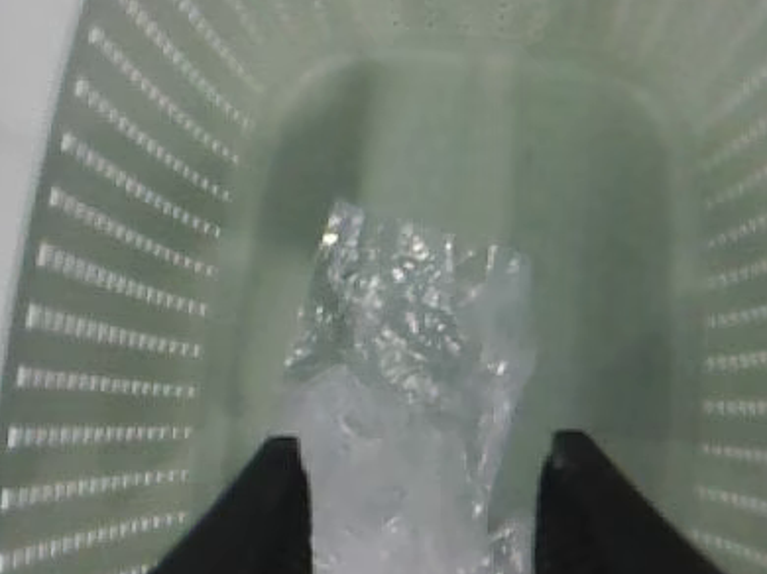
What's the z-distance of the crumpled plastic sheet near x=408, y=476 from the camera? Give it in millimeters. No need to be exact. 255 mm
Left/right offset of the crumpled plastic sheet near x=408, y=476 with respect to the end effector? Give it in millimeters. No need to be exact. left: 1 mm
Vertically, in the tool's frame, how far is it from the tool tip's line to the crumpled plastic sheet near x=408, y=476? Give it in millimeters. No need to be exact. down: 84 mm
